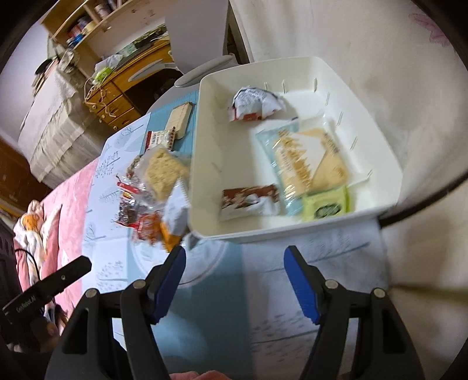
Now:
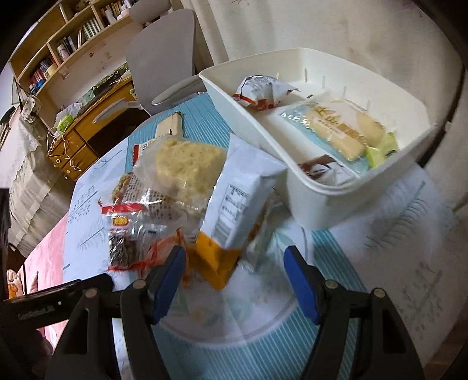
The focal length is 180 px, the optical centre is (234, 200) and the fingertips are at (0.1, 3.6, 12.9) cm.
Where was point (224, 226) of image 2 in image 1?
[169, 222]
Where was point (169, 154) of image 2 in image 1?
[154, 166]
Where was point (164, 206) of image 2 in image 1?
[151, 195]
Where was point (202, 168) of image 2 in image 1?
[166, 185]
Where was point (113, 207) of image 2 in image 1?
[123, 185]
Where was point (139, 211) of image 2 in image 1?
[138, 193]
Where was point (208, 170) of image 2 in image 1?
[170, 186]
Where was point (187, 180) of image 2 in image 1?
[157, 190]
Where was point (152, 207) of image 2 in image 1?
[145, 193]
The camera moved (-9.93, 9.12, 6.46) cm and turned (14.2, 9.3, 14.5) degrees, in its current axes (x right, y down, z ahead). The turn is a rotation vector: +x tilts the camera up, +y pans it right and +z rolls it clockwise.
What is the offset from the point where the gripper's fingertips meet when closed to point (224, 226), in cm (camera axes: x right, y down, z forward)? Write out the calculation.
Same point in image 1: (169, 222)
Lens distortion: too large to triangulate
Estimated depth ≈ 13.7 cm
Right of the camera = (x - centre x) * depth / focal length = (224 - 234) * 13.7 / 180 = -0.8 cm
Down from the camera = (y - centre y) * depth / focal length = (226 - 200) * 13.7 / 180 = 2.0 cm
From the fingertips = (right, down, depth) - fingertips = (-0.8, 2.0, 13.7) - (0.1, 3.6, 12.9) = (-0.9, -1.6, 0.8) cm
Between the fingers? maybe
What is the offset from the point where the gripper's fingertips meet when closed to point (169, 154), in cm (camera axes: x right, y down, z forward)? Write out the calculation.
Same point in image 1: (154, 166)
Lens distortion: small
Without the rotation = (154, 166) rotated by (-14.2, -9.3, -14.5) degrees = (115, 237)
Disparity in y = 237 - 154 = 83 px
Pixels from centre = 237 - 200 = 37 px
Depth = (focal length * move down - pixels from centre * move ahead) / disparity = (180 * 9.12 - 37 * 6.46) / 83 = (1641.6 - 239.02) / 83 = 1402.58 / 83 = 16.9 cm
Right of the camera ≈ -6.6 cm
Down from the camera ≈ -4.7 cm
From the fingertips = (right, down, depth) - fingertips = (-6.6, -4.7, 16.9) - (0.1, 3.6, 12.9) = (-6.7, -8.3, 4.0) cm
Between the fingers? no
